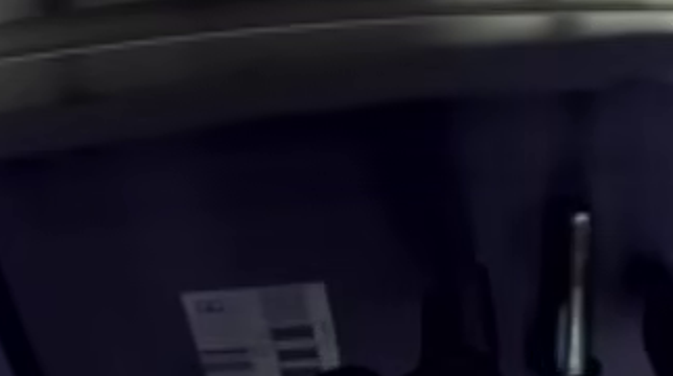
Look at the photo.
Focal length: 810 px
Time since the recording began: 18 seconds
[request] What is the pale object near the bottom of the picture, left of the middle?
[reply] It looks like a white label with dark printed blocks on it.
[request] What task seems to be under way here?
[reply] The task isn't clear from this dark, blurry view, as nothing can be seen being held or moved.
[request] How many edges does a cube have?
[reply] A cube has twelve edges.
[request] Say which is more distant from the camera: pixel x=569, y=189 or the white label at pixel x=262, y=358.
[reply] white label at pixel x=262, y=358
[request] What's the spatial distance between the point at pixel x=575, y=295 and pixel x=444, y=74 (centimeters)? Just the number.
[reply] 5.8
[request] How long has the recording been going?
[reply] 18 seconds
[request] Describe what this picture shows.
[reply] A dim, blurry close view shows a dark bluish surface with a pale printed label, a shiny metal rod-like part at the lower right, and a curved greyish band across the top.
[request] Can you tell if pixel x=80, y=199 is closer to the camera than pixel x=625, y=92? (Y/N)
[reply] N
